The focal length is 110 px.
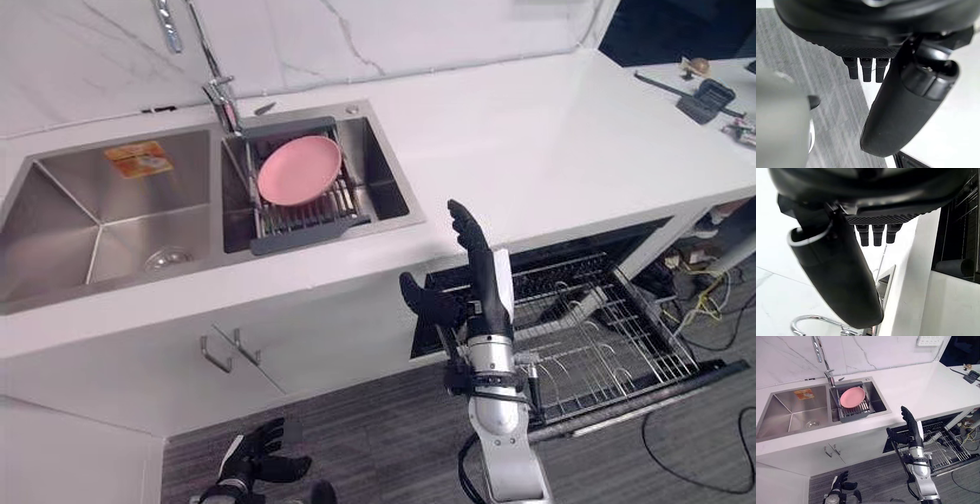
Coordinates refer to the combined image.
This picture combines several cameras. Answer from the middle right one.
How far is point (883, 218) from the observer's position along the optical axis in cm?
7.6

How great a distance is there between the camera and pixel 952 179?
4.3 centimetres

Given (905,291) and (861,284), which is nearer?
(861,284)

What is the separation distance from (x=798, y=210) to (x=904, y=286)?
154 mm

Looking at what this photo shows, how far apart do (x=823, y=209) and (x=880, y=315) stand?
0.291 feet

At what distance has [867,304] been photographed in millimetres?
76

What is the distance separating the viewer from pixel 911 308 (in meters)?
0.152

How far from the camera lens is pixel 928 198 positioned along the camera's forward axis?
4.9cm

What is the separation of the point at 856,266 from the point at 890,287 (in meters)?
0.153

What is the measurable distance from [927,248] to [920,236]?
0.023 meters

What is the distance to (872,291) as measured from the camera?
76 millimetres

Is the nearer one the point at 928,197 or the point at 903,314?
the point at 928,197

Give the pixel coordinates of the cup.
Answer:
(952, 267)

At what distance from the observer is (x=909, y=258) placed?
0.167 metres

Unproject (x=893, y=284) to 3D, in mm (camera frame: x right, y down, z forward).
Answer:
(43, 55, 192)

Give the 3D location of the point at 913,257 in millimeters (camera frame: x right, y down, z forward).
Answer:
(70, 6, 168)

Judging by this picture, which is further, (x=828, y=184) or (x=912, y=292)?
(x=912, y=292)

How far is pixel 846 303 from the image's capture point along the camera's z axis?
2.78 inches
